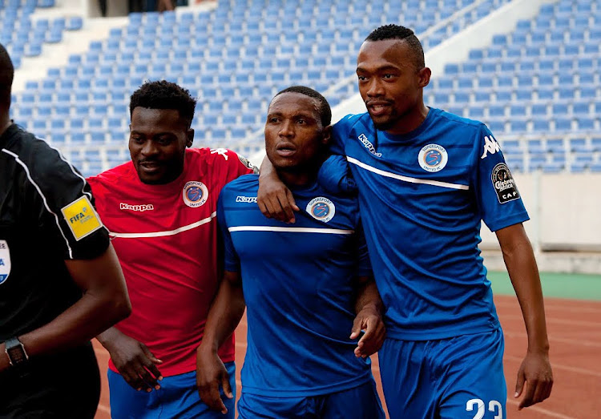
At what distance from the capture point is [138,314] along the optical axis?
7027mm

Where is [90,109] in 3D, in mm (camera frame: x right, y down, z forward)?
(-5305, -2526, 43281)

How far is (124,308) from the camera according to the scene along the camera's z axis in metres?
4.86

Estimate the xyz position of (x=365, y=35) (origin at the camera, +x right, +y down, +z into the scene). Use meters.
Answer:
(1.58, -4.26, 42.03)

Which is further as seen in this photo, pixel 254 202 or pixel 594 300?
pixel 594 300

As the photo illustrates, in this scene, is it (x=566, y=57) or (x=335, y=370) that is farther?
(x=566, y=57)

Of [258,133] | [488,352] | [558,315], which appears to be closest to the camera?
[488,352]

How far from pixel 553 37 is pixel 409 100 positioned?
3264 cm

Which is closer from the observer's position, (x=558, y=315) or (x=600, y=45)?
(x=558, y=315)

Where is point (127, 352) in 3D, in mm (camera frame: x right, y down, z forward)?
(-666, 547, 6586)

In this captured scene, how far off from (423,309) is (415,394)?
328 mm

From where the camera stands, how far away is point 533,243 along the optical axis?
25.7m

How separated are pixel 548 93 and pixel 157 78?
13.2 m

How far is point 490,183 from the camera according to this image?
20.3 ft

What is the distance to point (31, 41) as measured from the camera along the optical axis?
171 ft

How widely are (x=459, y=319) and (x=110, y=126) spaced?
35.4 metres

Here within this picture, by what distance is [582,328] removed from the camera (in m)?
18.0

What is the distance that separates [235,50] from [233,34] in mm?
1393

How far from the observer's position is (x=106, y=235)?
4746mm

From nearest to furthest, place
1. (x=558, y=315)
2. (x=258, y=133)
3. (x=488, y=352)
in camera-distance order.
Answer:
1. (x=488, y=352)
2. (x=558, y=315)
3. (x=258, y=133)

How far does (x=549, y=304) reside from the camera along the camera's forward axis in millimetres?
20656

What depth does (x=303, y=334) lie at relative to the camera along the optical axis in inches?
249

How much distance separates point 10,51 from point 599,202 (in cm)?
2822
